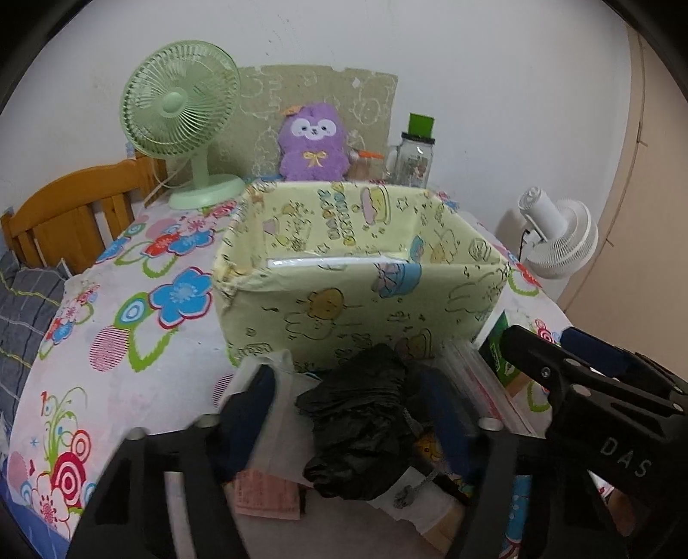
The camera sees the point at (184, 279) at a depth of 267 millimetres.
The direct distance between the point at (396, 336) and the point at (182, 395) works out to 169 millimetres.
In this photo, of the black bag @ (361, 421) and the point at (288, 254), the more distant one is the point at (288, 254).
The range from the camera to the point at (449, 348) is 172 millimetres.
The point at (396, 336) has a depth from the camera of 180 millimetres.
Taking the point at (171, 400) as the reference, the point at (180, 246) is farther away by 158 millimetres.
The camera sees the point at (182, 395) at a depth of 167 millimetres.
